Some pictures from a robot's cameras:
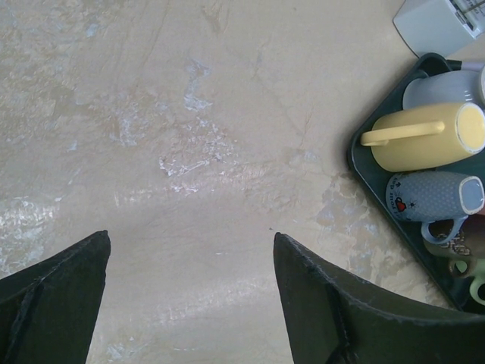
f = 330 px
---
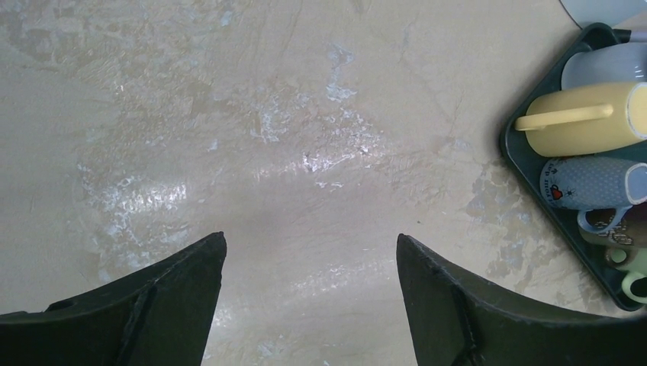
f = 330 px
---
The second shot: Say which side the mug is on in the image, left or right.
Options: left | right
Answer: right
